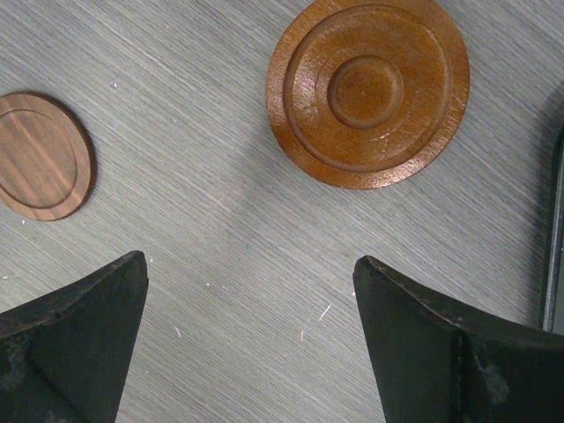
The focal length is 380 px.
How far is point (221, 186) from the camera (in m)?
0.252
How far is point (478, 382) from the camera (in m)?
0.067
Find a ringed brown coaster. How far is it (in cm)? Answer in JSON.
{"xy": [369, 72], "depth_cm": 21.1}
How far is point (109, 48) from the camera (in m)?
0.236
